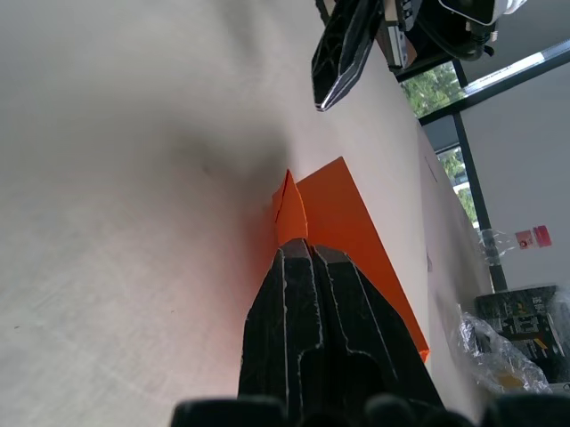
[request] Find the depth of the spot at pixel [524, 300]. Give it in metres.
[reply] That's 0.469 metres.
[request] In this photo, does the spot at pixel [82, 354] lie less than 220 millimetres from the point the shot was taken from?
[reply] yep
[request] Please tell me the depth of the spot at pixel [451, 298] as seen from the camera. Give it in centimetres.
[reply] 47.0 centimetres from the camera.
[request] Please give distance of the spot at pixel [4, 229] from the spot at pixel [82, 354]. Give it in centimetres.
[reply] The distance is about 4.5 centimetres.
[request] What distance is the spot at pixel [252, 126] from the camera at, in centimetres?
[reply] That's 22.5 centimetres.
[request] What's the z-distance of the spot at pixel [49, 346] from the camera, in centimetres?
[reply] 10.3 centimetres.
